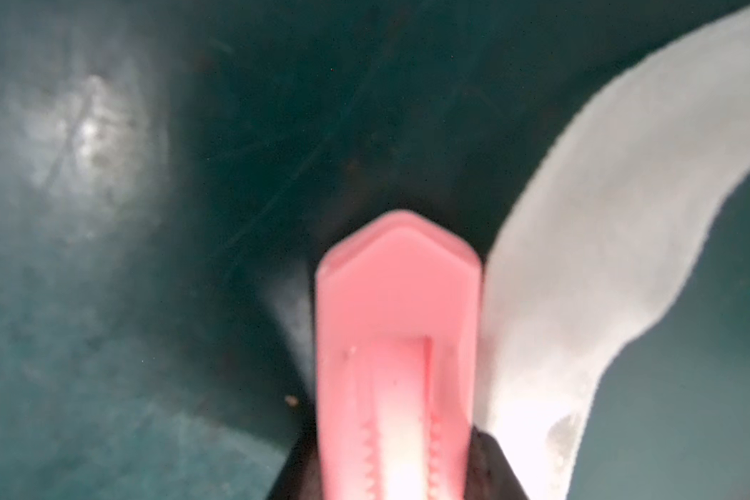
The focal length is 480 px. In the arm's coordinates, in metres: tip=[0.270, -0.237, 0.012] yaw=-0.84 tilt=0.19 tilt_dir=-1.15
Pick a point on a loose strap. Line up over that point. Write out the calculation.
Loose strap: pixel (640, 191)
Where the gripper would land: (396, 464)
Gap right in the picture ≈ 0.040 m
Gap up in the picture ≈ 0.052 m
Picture right, in the arm's axes = (cos(yaw), sin(yaw)) = (cos(-0.84), sin(-0.84)) = (0.667, -0.745)
Picture up, in the arm's axes = (-sin(yaw), cos(yaw)) = (0.745, 0.667)
Move = gap right × picture right + gap up × picture up = 0.040 × (0.667, -0.745) + 0.052 × (0.745, 0.667) = (0.065, 0.005) m
Goal = tip + move = (0.270, -0.237) + (0.065, 0.005) = (0.335, -0.232) m
Length of the move = √(0.065² + 0.005²) = 0.065 m
Already lined up (within 0.02 m)? 0.065 ≥ 0.02, so no
